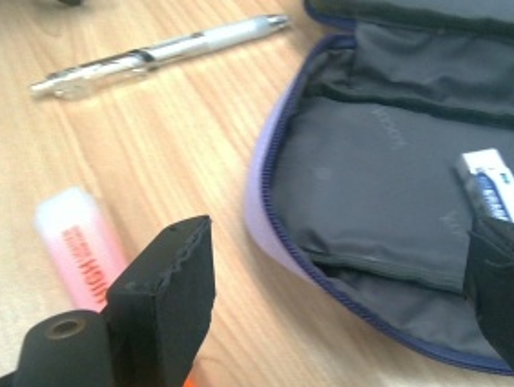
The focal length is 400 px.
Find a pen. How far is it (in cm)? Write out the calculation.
Pixel: (71, 84)
Endpoints: (33, 95), (289, 20)
Size in pixels = √((289 - 33)² + (95 - 20)²) = 267 px
Real size ≈ 14.8 cm
Distance from the camera = focal length × real size / size in pixels = 400 × 14.8 / 267 = 22.2 cm
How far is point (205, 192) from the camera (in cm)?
18.9
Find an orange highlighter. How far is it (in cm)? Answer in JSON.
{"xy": [77, 232], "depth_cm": 16.7}
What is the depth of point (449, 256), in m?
0.165
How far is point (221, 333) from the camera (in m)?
0.160
